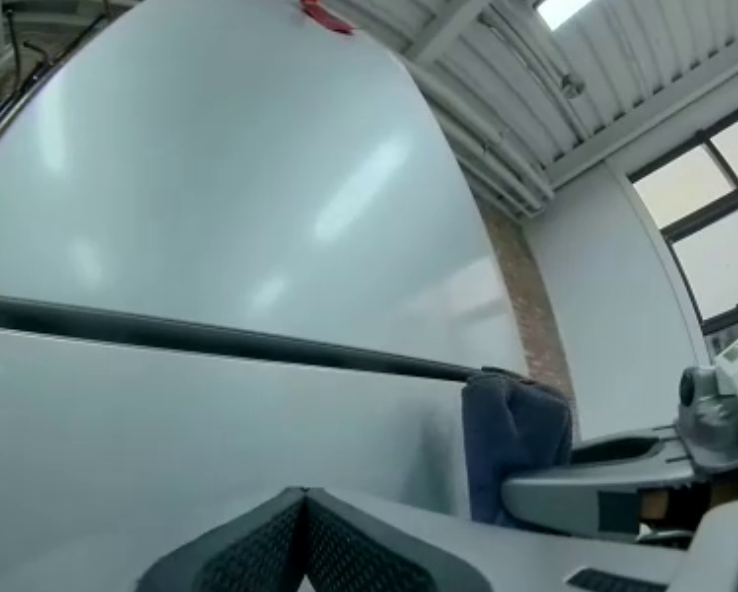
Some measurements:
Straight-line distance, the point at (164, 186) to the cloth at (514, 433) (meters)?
0.236

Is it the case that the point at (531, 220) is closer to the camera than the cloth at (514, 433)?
no

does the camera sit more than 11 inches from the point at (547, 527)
no

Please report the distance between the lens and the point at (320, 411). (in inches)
5.4

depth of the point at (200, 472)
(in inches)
3.6

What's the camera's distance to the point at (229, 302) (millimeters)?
131

